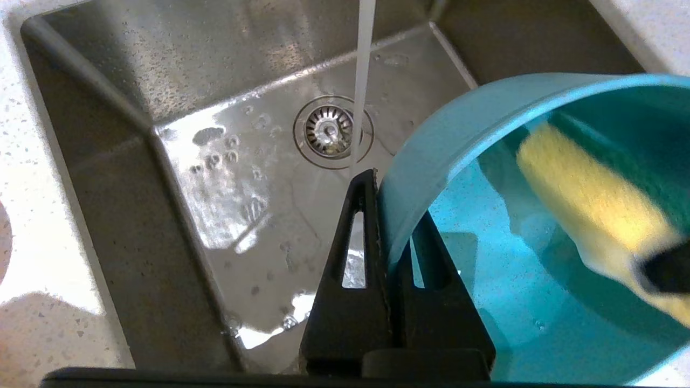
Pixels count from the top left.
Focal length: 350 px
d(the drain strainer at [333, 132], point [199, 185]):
0.198 m
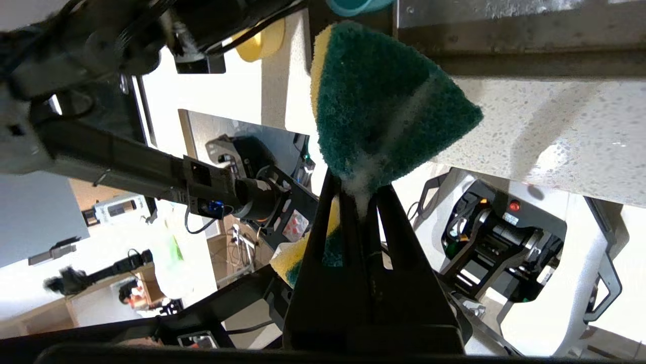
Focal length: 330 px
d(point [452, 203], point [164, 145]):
1.117 m
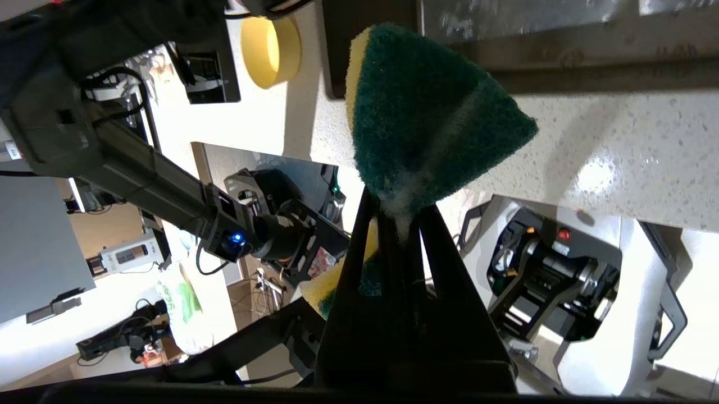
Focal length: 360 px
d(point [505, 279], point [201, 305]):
1.164 m
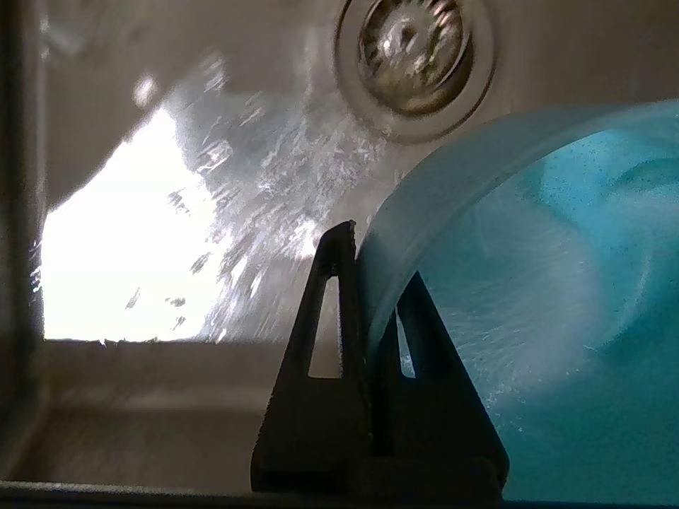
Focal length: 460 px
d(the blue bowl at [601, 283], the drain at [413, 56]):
0.208 m
